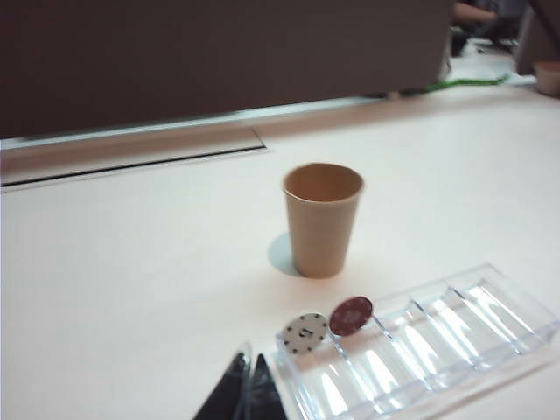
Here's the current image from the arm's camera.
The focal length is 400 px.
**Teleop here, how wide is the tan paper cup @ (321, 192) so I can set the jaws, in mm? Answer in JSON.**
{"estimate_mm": 57}

